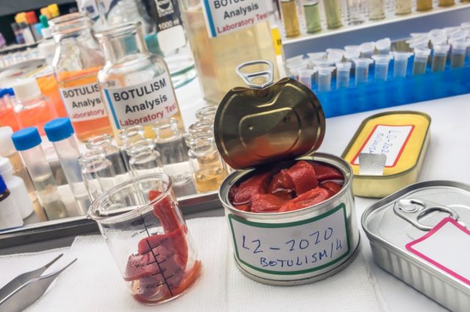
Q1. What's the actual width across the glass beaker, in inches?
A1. Somewhere near 1.8 inches.

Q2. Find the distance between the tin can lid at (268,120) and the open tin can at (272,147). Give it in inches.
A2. Around 0.7 inches.

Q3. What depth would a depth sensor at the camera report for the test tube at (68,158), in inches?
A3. Approximately 22.1 inches.

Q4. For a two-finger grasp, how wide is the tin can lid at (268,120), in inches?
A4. Something like 2.7 inches.

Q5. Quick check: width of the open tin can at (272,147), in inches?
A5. Around 3.1 inches, I'd say.

